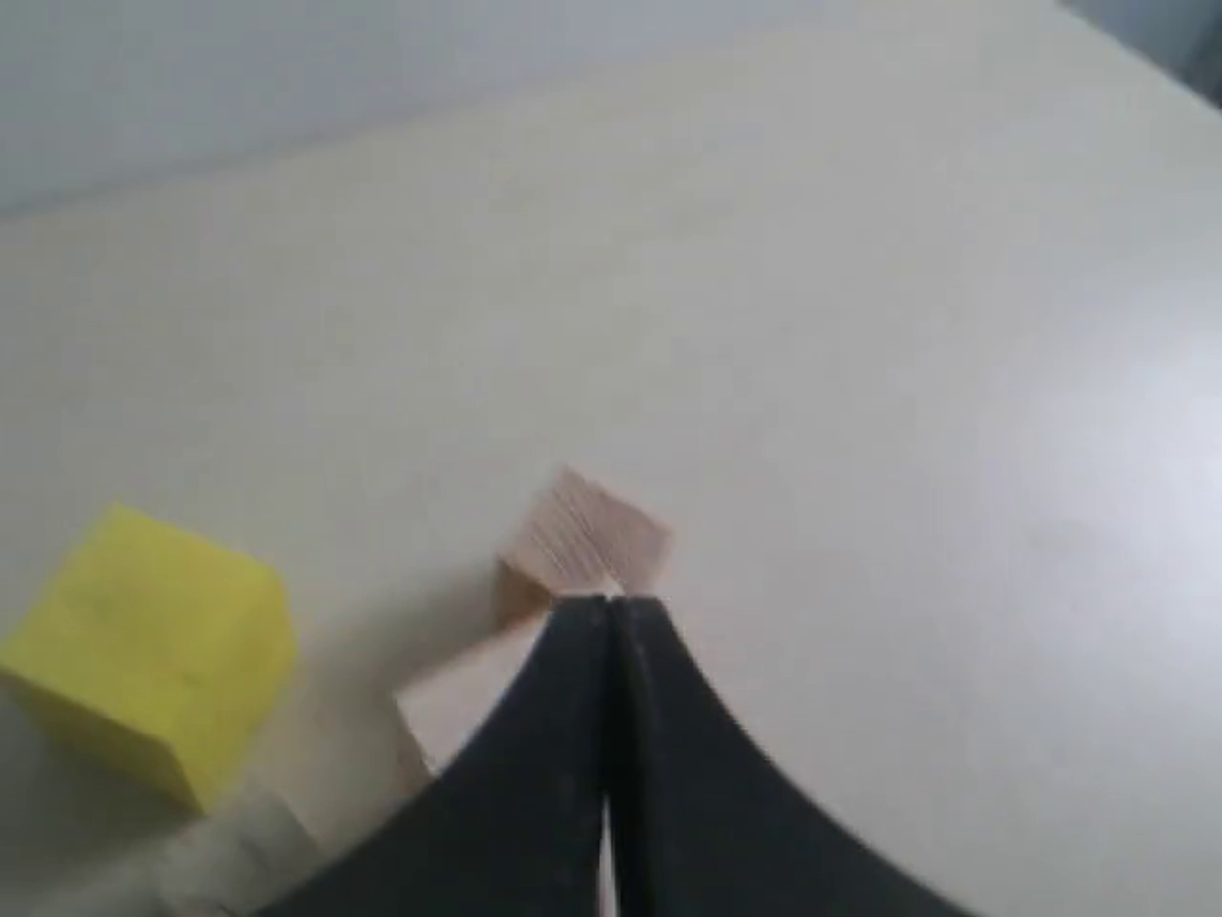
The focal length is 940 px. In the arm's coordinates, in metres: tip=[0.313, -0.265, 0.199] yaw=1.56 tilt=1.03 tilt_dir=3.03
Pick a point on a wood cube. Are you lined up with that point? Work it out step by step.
Wood cube: at (583, 539)
Spot straight below the gripper: below the picture
Gap right in the picture ≈ 0.020 m
Gap up in the picture ≈ 0.124 m
Picture right, in the arm's axes = (cos(yaw), sin(yaw)) = (cos(1.56), sin(1.56)) = (0.011, 1.000)
Picture up, in the arm's axes = (-sin(yaw), cos(yaw)) = (-1.000, 0.011)
Move = gap right · picture right + gap up · picture up = 0.020 · (0.011, 1.000) + 0.124 · (-1.000, 0.011) = (-0.124, 0.021) m
Goal = tip + move = (0.313, -0.265) + (-0.124, 0.021) = (0.189, -0.244) m
Length of the move = √((-0.124)² + 0.021²) = 0.126 m
Lined up (within 0.02 m)? 0.126 ≥ 0.02, so no
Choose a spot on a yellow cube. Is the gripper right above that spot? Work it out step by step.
Yellow cube: at (149, 658)
Spot straight below the gripper: below the picture
Gap right in the picture ≈ -0.110 m
Gap up in the picture ≈ 0.067 m
Picture right, in the arm's axes = (cos(yaw), sin(yaw)) = (cos(1.56), sin(1.56)) = (0.011, 1.000)
Picture up, in the arm's axes = (-sin(yaw), cos(yaw)) = (-1.000, 0.011)
Move = gap right · picture right + gap up · picture up = -0.110 · (0.011, 1.000) + 0.067 · (-1.000, 0.011) = (-0.068, -0.109) m
Goal = tip + move = (0.313, -0.265) + (-0.068, -0.109) = (0.245, -0.374) m
Length of the move = √((-0.068)² + (-0.109)²) = 0.128 m
Lined up (within 0.02 m)? 0.128 ≥ 0.02, so no
